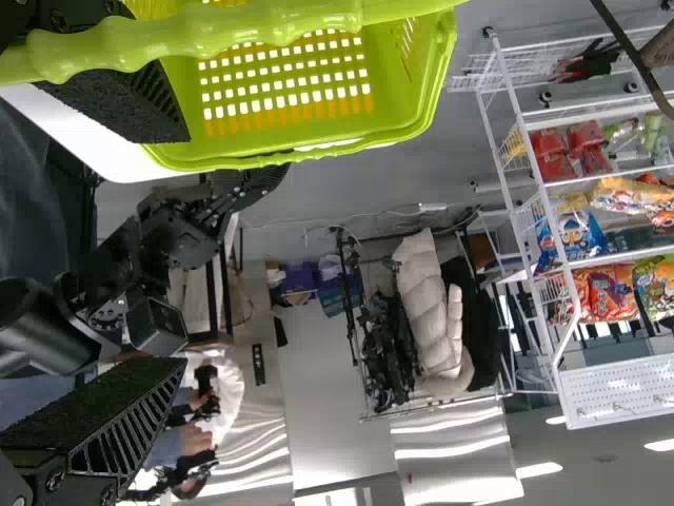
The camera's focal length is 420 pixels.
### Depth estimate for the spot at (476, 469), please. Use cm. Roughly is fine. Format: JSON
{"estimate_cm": 351}

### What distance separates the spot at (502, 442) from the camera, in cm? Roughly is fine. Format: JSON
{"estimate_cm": 355}

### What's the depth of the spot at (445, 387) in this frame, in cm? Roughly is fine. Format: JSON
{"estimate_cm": 325}

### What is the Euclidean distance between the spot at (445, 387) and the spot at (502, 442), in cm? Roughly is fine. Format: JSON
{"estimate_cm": 87}

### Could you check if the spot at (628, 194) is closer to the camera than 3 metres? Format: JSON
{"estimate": true}

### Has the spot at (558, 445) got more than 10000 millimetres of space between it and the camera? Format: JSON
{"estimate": false}

